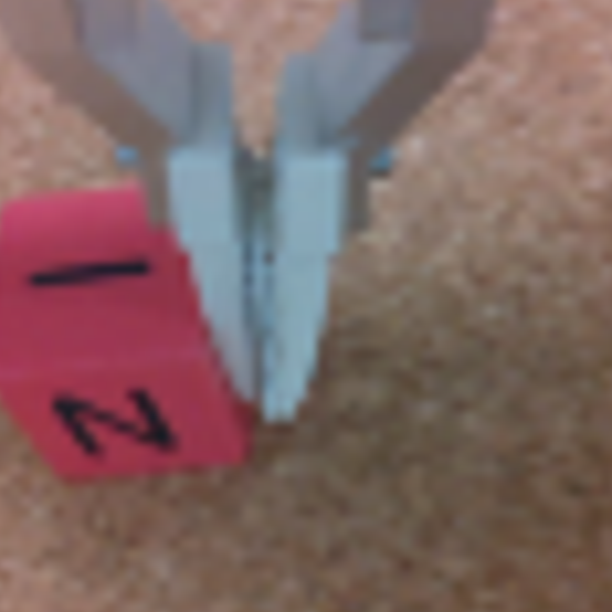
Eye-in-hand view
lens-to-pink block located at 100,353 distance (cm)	22.9
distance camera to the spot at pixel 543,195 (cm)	21.6
